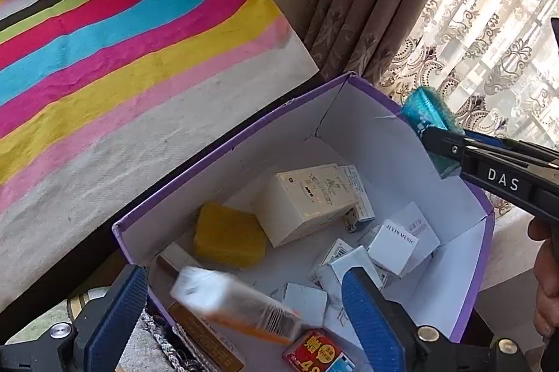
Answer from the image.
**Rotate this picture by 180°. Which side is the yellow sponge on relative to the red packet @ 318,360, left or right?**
Right.

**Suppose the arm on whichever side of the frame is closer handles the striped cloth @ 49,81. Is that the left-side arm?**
Yes.

